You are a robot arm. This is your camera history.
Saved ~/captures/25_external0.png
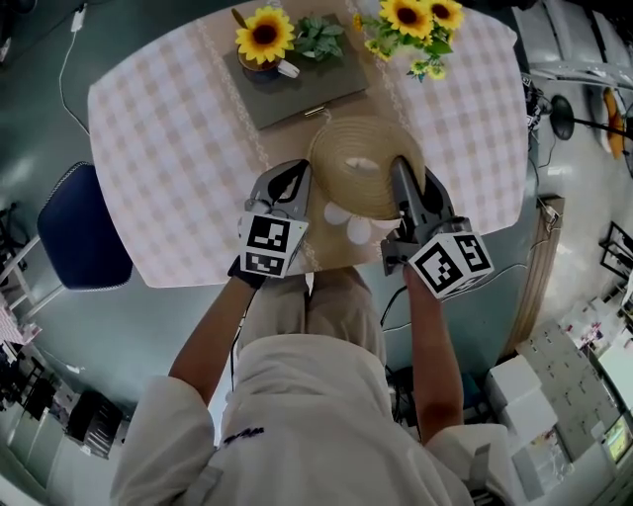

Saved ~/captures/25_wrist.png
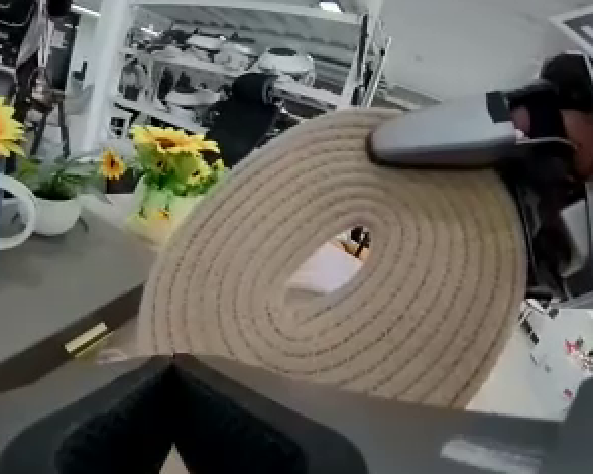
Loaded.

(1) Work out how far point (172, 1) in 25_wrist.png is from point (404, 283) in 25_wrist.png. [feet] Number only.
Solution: 8.1
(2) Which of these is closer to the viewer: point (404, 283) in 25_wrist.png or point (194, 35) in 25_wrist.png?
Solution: point (404, 283) in 25_wrist.png
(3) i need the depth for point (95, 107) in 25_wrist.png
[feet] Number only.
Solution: 6.7
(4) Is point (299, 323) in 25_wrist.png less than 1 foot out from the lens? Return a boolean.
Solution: True
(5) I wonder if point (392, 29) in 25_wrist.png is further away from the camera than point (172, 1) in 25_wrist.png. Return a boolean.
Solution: True
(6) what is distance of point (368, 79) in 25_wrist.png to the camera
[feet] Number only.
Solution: 6.4
